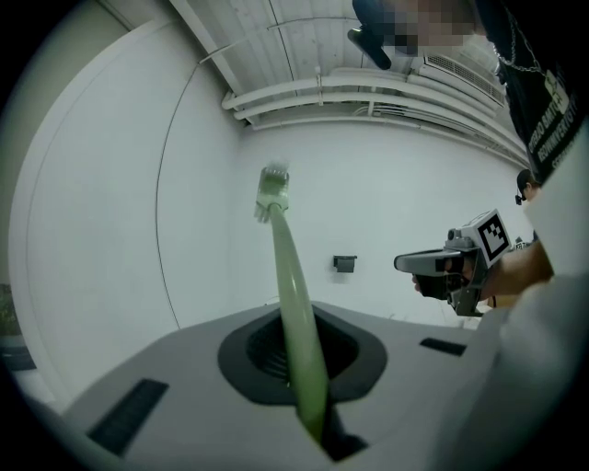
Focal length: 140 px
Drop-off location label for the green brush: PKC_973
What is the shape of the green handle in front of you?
Long and slender, slightly curved
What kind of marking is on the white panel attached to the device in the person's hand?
A black-and-white square marker pattern
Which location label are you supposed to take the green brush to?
PKC_973
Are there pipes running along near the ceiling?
Yes, white pipes run along near the ceiling.
Is the surface at (240, 302) nearer to the point the photo was taken from than the bristles @ (273, 190)? (Y/N)
N.
